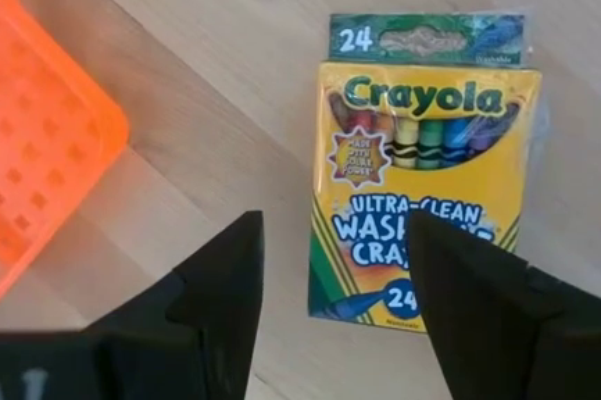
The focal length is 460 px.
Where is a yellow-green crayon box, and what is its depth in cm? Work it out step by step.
Position in the image: (426, 127)
Endpoints: (314, 193), (521, 202)
Apparent span = √((521 − 314)² + (202 − 193)²) = 207 px
Actual span ≈ 6.8 cm
Distance from the camera = focal length × actual span ÷ apparent span = 460 × 6.8 ÷ 207 = 15.1 cm
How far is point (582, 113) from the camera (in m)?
0.163
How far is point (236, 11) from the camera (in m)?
0.185
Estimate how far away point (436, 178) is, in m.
0.151
